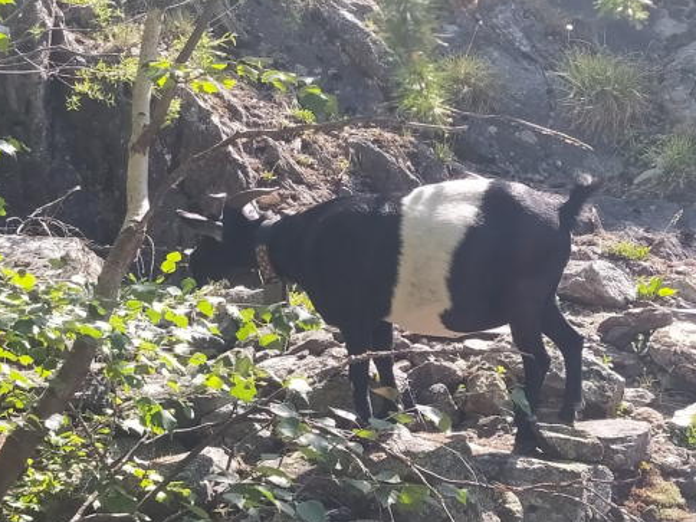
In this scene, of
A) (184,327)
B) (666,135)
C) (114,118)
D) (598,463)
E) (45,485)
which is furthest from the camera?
(666,135)

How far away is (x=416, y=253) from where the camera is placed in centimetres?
594

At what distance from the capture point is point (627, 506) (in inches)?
225

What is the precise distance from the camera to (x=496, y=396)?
6.23 meters

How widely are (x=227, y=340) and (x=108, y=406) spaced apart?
1.49 metres

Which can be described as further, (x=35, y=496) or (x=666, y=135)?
(x=666, y=135)

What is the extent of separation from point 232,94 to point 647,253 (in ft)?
13.1

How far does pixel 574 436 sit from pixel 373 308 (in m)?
1.28

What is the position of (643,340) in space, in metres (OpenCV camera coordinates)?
(2.06, 0.55, 7.55)

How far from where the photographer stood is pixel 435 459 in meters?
5.03

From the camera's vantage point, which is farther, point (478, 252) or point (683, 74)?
point (683, 74)

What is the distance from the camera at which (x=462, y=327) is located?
601cm

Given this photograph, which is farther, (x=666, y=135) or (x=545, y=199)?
(x=666, y=135)

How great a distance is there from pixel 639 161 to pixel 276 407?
8976mm

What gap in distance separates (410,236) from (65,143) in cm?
380

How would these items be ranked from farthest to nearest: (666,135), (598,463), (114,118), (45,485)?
(666,135) → (114,118) → (598,463) → (45,485)

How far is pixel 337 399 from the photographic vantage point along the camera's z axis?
6.13m

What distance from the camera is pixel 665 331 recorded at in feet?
24.6

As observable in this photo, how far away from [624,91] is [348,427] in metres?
7.07

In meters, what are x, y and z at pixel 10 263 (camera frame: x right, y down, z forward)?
(-1.89, 0.02, 6.01)

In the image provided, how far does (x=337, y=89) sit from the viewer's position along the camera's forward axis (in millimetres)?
10635

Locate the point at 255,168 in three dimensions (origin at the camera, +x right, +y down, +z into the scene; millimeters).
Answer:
(-780, -774, 9051)

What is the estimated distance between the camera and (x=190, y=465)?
4861 mm
